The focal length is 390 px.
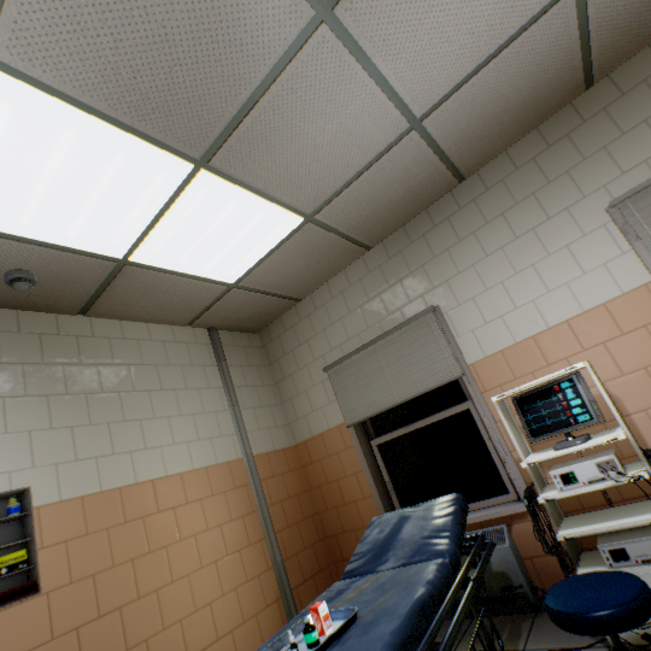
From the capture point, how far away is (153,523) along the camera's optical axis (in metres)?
2.81

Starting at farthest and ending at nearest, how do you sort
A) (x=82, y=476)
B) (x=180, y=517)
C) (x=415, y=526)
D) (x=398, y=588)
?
(x=180, y=517) > (x=82, y=476) > (x=415, y=526) > (x=398, y=588)

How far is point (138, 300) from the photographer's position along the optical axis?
3.31 meters

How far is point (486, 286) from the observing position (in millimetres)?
3219

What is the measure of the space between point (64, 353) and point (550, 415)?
3.48 metres

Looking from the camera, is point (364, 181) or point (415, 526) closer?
point (415, 526)

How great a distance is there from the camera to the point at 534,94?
9.10 ft

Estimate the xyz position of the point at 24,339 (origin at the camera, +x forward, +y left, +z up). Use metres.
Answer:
(2.81, 2.20, -0.11)

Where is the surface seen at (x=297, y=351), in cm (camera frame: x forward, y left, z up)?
(439, 32, -31)

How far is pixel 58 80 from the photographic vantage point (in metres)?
1.70

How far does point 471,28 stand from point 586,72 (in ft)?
3.94

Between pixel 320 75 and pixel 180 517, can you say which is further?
pixel 180 517

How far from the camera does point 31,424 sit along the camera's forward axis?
2.57 metres

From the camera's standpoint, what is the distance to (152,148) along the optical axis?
2126mm

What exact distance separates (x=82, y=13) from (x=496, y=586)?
4.00m

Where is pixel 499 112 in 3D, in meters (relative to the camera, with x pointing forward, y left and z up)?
(2.81, -1.22, 1.48)

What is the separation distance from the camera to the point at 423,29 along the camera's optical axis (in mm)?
2075

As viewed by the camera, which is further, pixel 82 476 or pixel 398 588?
pixel 82 476

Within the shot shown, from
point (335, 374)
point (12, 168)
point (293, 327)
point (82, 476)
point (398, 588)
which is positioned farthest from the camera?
point (293, 327)

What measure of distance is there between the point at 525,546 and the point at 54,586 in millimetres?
3210

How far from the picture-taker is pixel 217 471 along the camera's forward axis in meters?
3.42

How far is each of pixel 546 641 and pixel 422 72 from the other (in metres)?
3.57

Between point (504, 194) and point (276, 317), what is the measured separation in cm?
263
